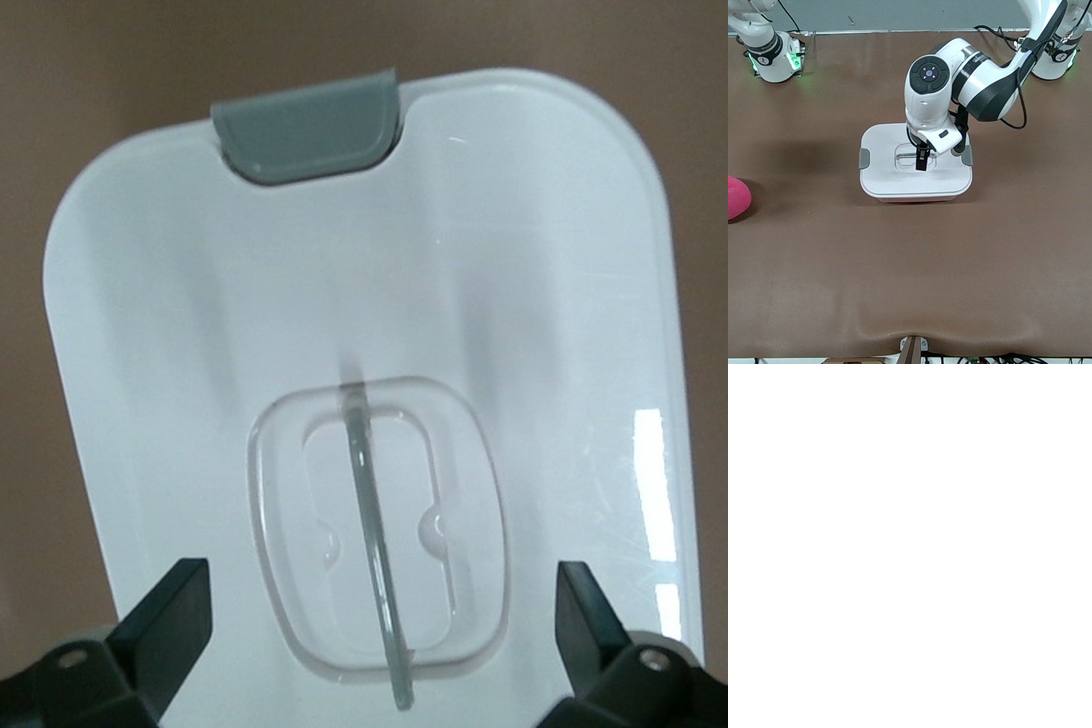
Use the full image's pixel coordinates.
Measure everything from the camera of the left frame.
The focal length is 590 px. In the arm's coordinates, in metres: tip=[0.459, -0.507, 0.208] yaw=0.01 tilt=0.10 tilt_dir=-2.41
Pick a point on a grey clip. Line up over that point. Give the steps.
Grey clip: at (307, 127)
Spot straight below the gripper: (403, 514)
Gap right in the image ~ -0.029 m
Gap up in the image ~ 0.137 m
Image right, in the arm's axes = (cos(yaw), sin(yaw)) = (cos(0.01), sin(0.01)) = (1.000, 0.010)
Image up, in the arm's axes = (-sin(yaw), cos(yaw)) = (-0.010, 1.000)
Move = gap right * image right + gap up * image up = -0.029 * (1.000, 0.010) + 0.137 * (-0.010, 1.000) = (-0.030, 0.137) m
New position = tip + move = (0.459, -0.507) + (-0.030, 0.137) = (0.429, -0.370) m
Distance to move = sqrt((-0.030)**2 + 0.137**2) = 0.140 m
Lined up before the move (within 0.02 m)? 0.140 >= 0.02, so no
